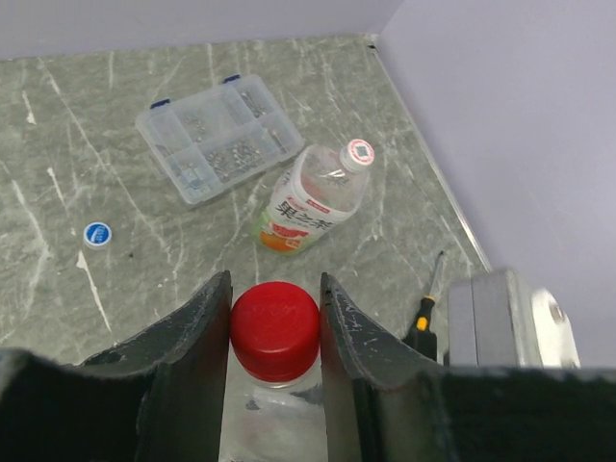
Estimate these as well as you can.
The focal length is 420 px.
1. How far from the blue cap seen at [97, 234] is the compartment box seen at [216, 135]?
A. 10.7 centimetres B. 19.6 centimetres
B
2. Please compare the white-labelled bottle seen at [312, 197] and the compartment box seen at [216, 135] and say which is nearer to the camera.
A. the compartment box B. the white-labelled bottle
B
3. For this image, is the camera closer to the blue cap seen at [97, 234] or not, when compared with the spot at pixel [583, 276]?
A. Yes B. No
A
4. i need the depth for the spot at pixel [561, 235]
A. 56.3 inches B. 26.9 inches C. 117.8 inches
B
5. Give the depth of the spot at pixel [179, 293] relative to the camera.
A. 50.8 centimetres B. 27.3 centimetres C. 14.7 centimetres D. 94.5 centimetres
A
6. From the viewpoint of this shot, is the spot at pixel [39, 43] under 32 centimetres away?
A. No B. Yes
A
